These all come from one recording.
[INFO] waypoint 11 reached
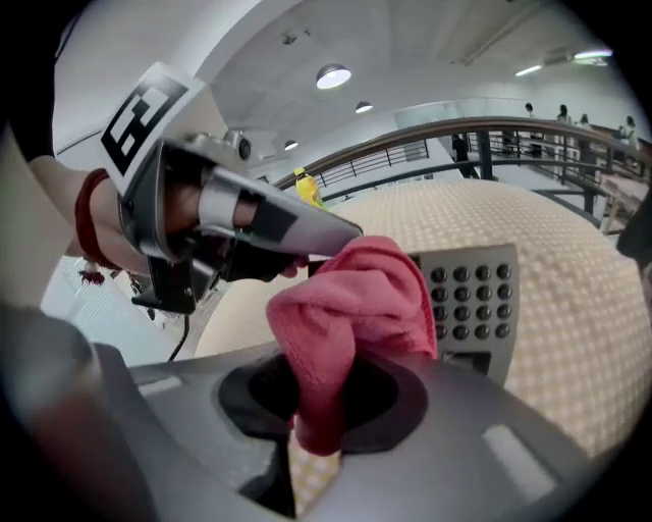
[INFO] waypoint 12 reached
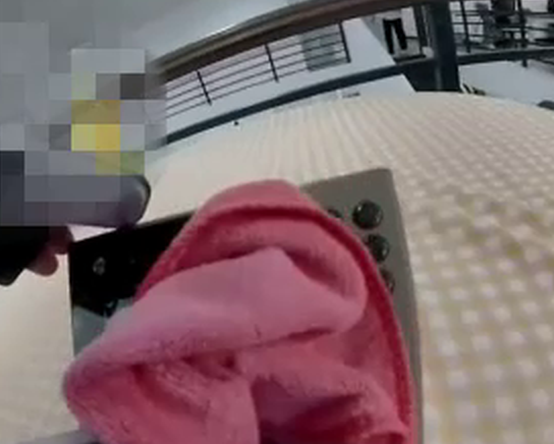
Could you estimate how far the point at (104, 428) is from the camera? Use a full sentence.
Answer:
The camera sees the point at (104, 428) at a depth of 0.06 metres.
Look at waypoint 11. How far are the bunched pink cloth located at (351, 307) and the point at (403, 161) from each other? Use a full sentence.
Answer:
From the bunched pink cloth located at (351, 307) to the point at (403, 161) it is 7.88 metres.
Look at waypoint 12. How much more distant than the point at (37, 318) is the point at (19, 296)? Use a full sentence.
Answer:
The front-to-back separation from the point at (37, 318) back to the point at (19, 296) is 0.06 metres.
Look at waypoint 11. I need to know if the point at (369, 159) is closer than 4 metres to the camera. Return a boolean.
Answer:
False
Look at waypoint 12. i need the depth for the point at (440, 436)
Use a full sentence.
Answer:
The point at (440, 436) lies at roughly 0.13 metres from the camera.
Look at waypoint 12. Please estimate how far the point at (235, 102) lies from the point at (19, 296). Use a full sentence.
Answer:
Going straight from the point at (235, 102) to the point at (19, 296) covers 7.53 metres.
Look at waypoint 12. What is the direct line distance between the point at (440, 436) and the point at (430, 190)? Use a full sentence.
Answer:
As the crow flies, the point at (440, 436) to the point at (430, 190) is 0.23 metres.
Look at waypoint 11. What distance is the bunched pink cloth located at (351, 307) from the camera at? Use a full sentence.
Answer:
Seen from the camera, the bunched pink cloth located at (351, 307) lies at a depth of 0.08 metres.
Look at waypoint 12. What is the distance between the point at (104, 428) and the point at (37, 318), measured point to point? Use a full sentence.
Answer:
The point at (37, 318) lies at a distance from the point at (104, 428) of about 0.37 metres.
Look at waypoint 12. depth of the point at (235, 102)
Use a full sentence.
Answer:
The depth at the point at (235, 102) is 7.26 metres.
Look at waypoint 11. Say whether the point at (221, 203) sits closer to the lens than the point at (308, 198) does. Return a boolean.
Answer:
True
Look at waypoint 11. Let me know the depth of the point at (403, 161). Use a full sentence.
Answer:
From where the picture was taken, the point at (403, 161) is about 5.68 metres away.
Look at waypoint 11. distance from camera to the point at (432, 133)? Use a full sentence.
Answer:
The distance from the camera to the point at (432, 133) is 0.54 metres.
